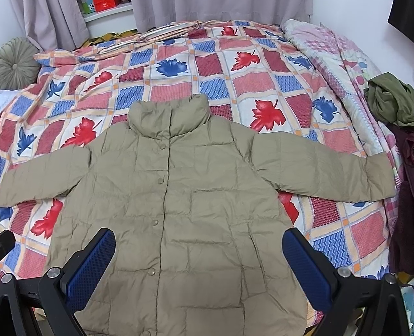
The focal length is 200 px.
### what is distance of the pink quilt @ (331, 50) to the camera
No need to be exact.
~26 inches

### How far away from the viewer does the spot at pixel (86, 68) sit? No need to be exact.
~27 inches

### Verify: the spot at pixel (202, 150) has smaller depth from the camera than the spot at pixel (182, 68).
Yep

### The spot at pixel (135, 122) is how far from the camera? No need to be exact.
~20 inches

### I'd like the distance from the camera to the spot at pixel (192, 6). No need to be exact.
~31 inches

